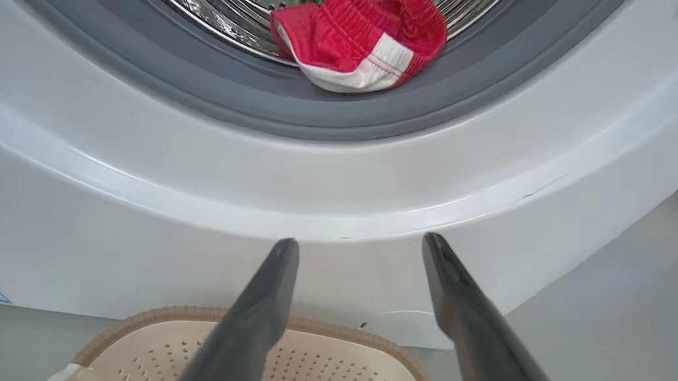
(1) distance camera pixel (x=404, y=256)
A: 41.3 in B: 19.9 in C: 9.6 in
Solution: C
(2) Pixel (x=409, y=344) is how far from the camera?
A: 8.6 in B: 4.9 in C: 2.8 in D: 15.0 in
Solution: D
(3) In terms of distance to the camera, which is greater: pixel (x=230, y=231) or pixel (x=600, y=2)?
A: pixel (x=600, y=2) B: pixel (x=230, y=231)
Solution: B
(4) Is the camera more than 14 in away from pixel (x=176, y=112)?
A: Yes B: No
Solution: B
